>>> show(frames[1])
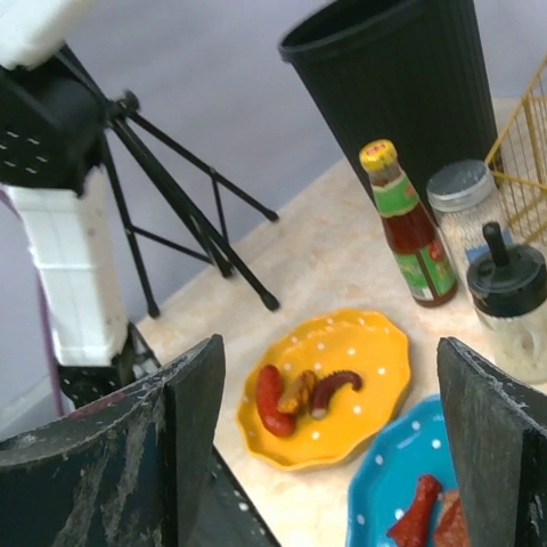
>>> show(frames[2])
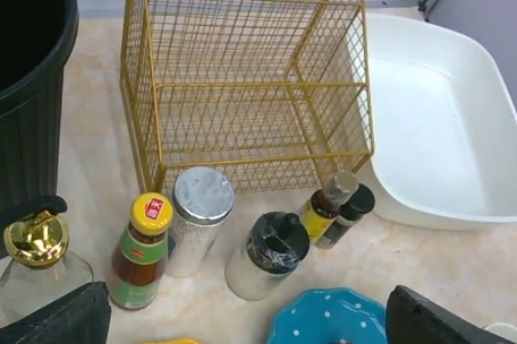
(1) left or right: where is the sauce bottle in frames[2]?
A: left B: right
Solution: A
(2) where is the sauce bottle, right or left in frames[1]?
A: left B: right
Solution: B
